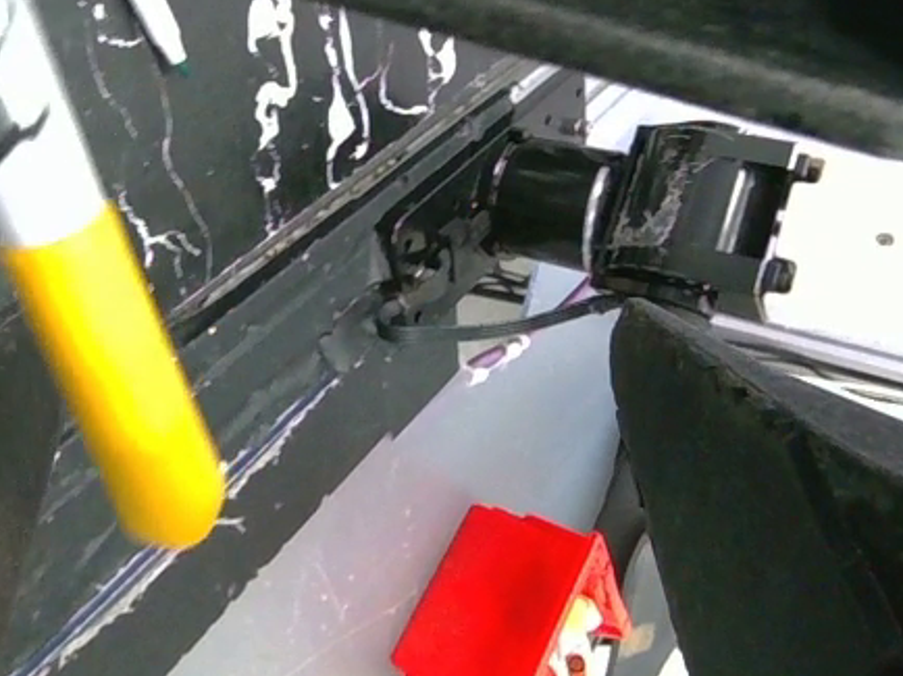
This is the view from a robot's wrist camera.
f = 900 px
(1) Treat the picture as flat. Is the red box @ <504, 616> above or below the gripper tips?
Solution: below
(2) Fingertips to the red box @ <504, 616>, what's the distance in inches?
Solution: 16 in
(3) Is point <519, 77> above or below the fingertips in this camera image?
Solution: above
